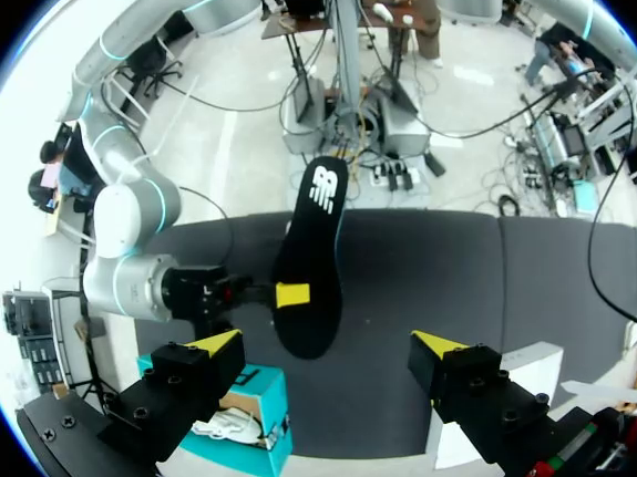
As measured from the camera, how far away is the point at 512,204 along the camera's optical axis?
116.1 cm

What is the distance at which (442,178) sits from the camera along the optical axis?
4.157 ft

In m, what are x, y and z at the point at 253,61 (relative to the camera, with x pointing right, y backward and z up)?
(-0.676, -1.790, 1.783)

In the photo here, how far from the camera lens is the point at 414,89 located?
1.055 m

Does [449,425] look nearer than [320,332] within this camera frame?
No

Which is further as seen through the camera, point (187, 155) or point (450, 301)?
point (187, 155)

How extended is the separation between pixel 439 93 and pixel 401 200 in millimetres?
1055

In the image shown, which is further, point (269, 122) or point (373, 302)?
point (269, 122)

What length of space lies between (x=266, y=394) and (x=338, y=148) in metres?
1.225

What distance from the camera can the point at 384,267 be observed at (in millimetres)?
525

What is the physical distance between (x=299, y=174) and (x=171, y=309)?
116.3 centimetres

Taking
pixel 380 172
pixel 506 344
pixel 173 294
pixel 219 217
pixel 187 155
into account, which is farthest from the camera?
pixel 187 155

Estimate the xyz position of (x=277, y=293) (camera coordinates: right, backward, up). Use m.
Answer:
(-0.046, -0.251, -0.061)

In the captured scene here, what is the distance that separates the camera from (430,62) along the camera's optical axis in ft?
4.694

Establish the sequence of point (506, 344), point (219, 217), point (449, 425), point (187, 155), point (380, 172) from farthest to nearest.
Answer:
point (187, 155) > point (219, 217) > point (380, 172) > point (506, 344) > point (449, 425)

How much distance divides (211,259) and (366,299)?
1.404 feet

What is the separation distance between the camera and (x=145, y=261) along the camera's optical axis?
251mm

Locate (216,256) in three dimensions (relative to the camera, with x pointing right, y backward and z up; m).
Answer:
(-0.282, -0.604, -0.047)

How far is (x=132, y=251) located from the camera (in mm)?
264

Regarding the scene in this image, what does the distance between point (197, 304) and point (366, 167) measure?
1.175 meters

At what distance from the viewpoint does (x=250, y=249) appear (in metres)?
0.589

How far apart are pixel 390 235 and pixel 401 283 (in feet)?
0.387

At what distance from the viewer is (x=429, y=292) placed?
49.6 centimetres
